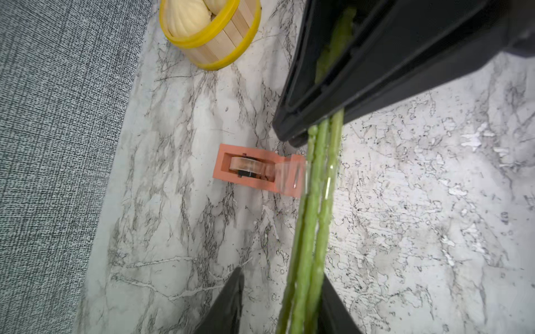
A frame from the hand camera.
To get the tape at (249,164) sharp after focusing on the green stems at (313,207), would the focus have to move farther out?
Answer: yes
To bring the camera into contact with one of the tape at (249,164) or the green stems at (313,207), which needs more travel?
Answer: the tape
